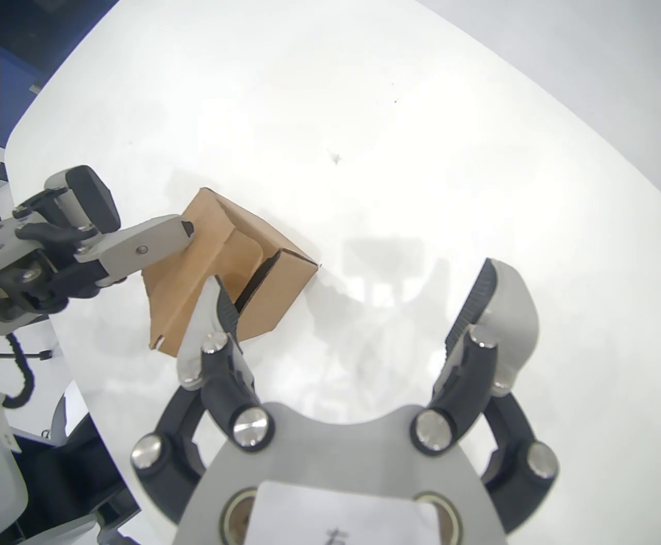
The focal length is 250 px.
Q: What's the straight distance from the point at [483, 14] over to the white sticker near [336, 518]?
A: approximately 37.7 centimetres
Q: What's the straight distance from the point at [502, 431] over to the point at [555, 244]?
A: approximately 18.2 centimetres
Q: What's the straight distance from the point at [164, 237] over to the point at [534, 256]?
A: approximately 26.0 centimetres
